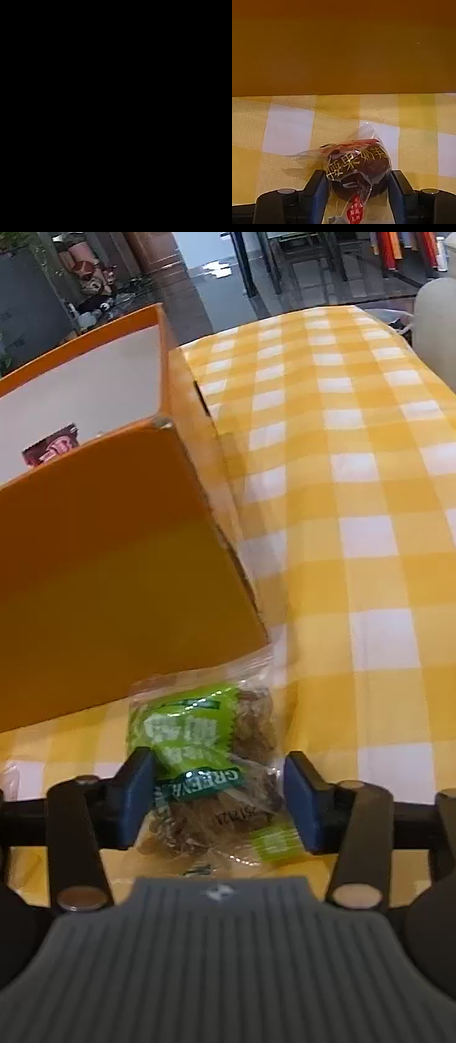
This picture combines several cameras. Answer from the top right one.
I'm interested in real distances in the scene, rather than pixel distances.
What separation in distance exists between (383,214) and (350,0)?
101 mm

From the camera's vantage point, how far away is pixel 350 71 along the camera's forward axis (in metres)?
0.18

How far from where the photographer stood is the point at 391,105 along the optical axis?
212mm

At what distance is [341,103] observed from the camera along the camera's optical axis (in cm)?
20.4

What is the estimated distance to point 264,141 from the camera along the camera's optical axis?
0.18 m

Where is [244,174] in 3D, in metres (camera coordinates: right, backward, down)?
(-0.057, -0.174, 0.036)

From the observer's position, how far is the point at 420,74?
0.19 m

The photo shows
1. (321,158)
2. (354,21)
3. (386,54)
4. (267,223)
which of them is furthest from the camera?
(321,158)

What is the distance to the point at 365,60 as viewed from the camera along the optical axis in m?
0.17

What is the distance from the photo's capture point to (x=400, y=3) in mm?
126

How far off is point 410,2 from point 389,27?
1.9 cm

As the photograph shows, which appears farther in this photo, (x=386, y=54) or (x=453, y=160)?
(x=453, y=160)

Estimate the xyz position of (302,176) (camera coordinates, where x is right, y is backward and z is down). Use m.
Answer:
(-0.024, -0.181, 0.037)

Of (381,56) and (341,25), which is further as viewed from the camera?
(381,56)

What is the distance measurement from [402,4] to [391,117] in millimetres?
96

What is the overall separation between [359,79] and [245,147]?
3.09 inches

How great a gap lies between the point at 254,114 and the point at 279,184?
0.147 feet

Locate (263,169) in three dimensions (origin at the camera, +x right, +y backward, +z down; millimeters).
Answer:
(-46, -177, 33)

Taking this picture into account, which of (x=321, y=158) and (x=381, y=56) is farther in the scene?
(x=321, y=158)

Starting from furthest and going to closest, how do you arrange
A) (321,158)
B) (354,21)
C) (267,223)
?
(321,158) > (354,21) > (267,223)

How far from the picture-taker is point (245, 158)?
0.18 m

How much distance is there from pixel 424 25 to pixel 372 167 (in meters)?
0.07

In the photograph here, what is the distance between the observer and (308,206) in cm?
10.7
